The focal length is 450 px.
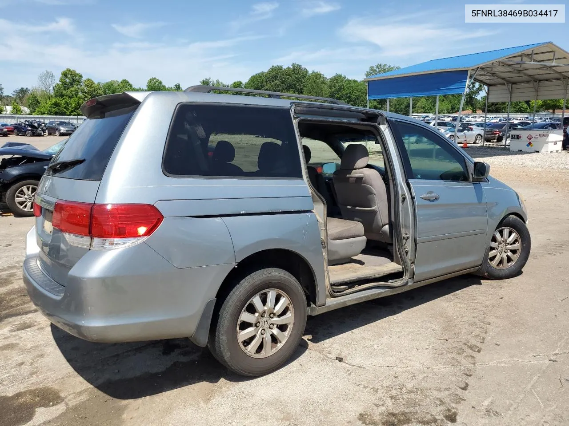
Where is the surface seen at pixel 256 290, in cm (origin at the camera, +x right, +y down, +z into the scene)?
(-19, 52, 300)

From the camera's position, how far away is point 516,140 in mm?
24719

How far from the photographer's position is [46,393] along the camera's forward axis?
2967 mm

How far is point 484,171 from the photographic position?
4.62 m

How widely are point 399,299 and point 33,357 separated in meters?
3.40

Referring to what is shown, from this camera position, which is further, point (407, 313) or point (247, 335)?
point (407, 313)

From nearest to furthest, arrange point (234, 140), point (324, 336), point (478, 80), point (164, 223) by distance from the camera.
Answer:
point (164, 223) < point (234, 140) < point (324, 336) < point (478, 80)

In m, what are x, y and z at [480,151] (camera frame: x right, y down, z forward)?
(10.75, -3.36, 24.59)

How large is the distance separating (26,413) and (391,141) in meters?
3.45

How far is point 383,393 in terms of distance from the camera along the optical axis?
298 centimetres

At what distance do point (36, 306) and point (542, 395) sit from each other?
11.1 feet

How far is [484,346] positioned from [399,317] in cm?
80

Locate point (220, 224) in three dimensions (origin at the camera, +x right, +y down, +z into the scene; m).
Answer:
(-0.40, 0.07, 2.78)

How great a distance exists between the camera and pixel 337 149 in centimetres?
538

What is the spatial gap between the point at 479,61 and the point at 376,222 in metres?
16.6

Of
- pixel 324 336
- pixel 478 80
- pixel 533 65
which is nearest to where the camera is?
pixel 324 336

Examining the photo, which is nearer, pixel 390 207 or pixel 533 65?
pixel 390 207

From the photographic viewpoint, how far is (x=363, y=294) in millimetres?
3758

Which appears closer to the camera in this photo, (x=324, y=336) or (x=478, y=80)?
(x=324, y=336)

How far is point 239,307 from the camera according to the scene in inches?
115

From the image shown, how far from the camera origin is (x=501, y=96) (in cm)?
2761

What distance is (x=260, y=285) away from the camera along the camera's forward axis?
9.84 feet

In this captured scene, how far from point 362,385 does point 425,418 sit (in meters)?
0.48
